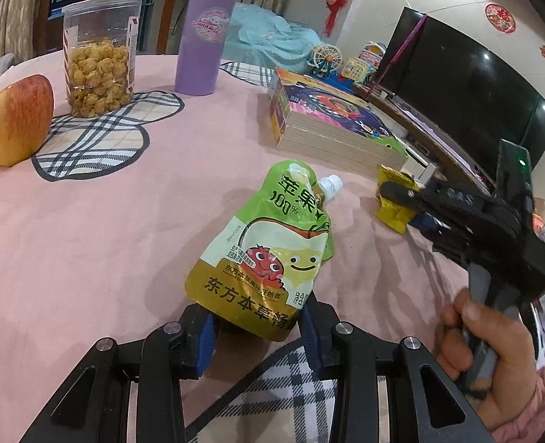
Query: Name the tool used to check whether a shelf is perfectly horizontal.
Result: A spirit level
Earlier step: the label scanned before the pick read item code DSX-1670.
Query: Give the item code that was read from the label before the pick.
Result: DSX-1670
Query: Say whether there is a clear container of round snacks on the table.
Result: Yes, a clear container of round, tan snacks is on the table.
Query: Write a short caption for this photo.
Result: Gripper holding a colourful pouch over a table
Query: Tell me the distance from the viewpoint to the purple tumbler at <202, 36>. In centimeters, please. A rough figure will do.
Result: 22
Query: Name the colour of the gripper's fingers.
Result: Black
